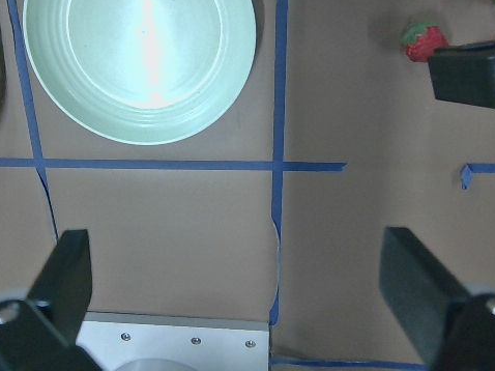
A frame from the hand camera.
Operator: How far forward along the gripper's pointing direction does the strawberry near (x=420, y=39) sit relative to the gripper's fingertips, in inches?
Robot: 9.4 in
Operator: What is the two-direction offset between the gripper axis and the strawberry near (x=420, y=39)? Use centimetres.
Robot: right: 15.6 cm, up: 5.5 cm
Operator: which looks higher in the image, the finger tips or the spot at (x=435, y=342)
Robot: the finger tips
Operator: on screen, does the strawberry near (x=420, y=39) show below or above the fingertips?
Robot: above
